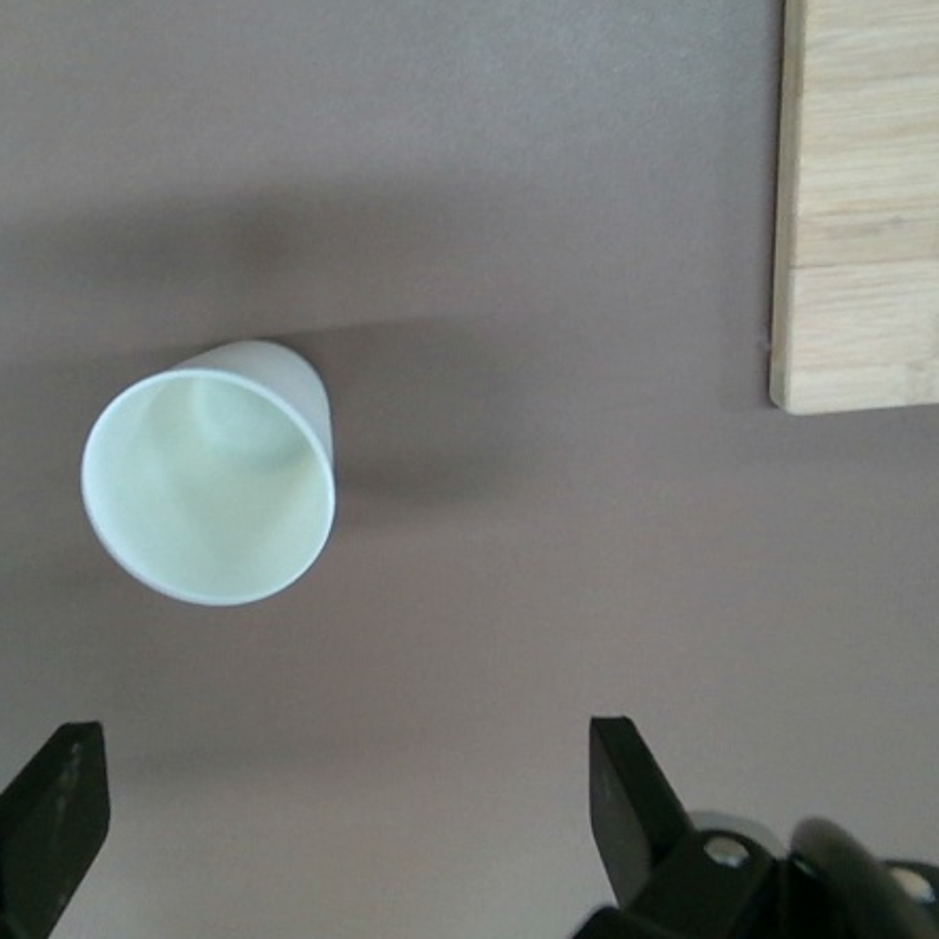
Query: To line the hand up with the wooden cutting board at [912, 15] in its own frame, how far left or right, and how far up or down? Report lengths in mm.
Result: 174 to the right; 180 up
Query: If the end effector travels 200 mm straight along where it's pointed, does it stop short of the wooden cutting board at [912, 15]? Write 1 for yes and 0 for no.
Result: 0
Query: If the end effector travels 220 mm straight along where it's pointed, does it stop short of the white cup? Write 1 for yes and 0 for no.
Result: 0
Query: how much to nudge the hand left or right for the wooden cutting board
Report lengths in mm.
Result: 174 to the right
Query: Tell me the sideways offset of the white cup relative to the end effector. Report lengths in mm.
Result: 61 to the left
